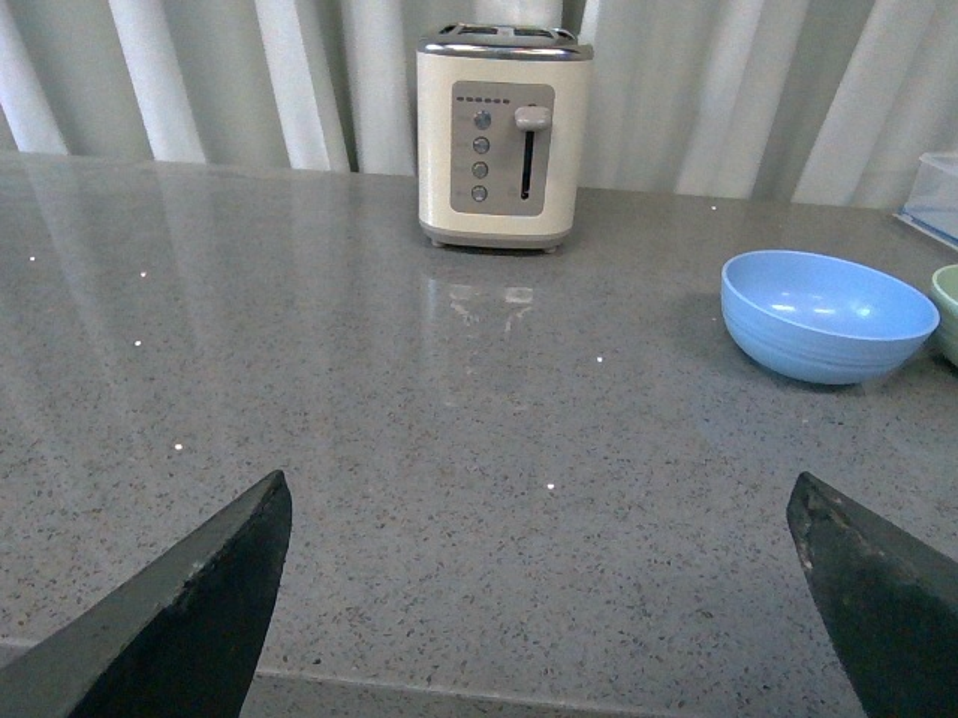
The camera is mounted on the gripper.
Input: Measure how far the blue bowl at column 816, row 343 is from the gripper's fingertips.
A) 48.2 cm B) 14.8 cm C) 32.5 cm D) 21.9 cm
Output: C)
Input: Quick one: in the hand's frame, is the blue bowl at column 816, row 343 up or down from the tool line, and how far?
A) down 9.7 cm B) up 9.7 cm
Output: A)
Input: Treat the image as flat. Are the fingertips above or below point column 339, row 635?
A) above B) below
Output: A)
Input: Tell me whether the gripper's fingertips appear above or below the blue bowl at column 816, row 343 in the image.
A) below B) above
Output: A)
